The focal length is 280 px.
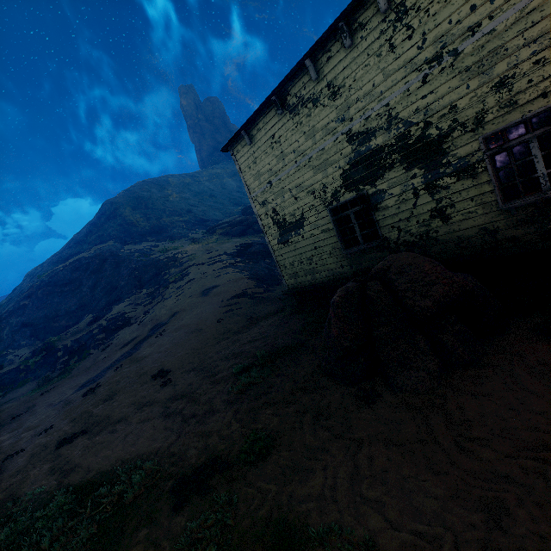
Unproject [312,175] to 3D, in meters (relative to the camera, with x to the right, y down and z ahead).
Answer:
(1.13, -3.11, 8.54)

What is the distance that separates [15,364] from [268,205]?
86.0ft

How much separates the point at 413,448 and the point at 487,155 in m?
5.59

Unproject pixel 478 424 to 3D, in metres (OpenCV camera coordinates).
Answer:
(2.47, 1.81, 3.35)

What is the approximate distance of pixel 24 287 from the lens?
3959 cm

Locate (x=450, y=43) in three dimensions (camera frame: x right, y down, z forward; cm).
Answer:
(336, -445, 529)

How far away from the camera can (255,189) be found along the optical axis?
10602mm

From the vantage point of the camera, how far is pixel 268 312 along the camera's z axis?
13586 millimetres

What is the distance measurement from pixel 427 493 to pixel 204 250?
27.0 metres

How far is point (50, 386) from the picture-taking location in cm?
1667

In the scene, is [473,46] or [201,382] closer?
[473,46]

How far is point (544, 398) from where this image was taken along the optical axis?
334 cm

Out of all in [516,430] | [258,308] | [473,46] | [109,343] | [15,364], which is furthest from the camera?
[15,364]

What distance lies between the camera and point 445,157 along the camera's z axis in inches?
236

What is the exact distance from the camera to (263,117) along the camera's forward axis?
9078 millimetres

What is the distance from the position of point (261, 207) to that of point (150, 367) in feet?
26.2

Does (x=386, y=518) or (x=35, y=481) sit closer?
(x=386, y=518)

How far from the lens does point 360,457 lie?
11.5ft

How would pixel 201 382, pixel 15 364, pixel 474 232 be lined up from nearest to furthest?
pixel 474 232, pixel 201 382, pixel 15 364

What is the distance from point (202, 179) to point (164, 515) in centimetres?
6809

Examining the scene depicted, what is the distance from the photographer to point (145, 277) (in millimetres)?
27375

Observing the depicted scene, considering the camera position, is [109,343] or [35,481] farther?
[109,343]

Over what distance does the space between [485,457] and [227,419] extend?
4339 mm
